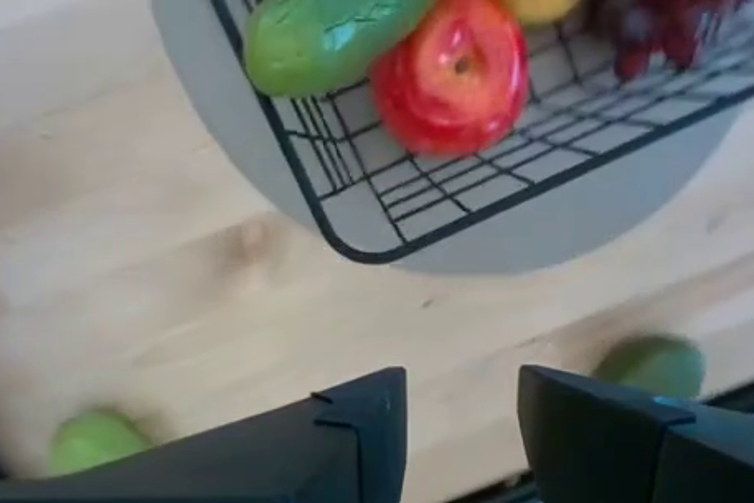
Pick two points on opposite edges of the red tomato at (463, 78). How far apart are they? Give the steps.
Real span ≈ 7.7 cm
Edge pixels: (370, 78), (527, 78)
Span in pixels = 527 - 370 = 157 px
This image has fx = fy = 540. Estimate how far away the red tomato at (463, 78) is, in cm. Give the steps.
Distance = focal length × real span / span in pixels = 540 × 7.7 / 157 = 26.5 cm
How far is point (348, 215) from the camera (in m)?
0.33
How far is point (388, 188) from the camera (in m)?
0.33
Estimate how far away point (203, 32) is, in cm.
28.6
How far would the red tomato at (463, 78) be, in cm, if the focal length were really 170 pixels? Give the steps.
Distance = focal length × real span / span in pixels = 170 × 7.7 / 157 = 8.3 cm
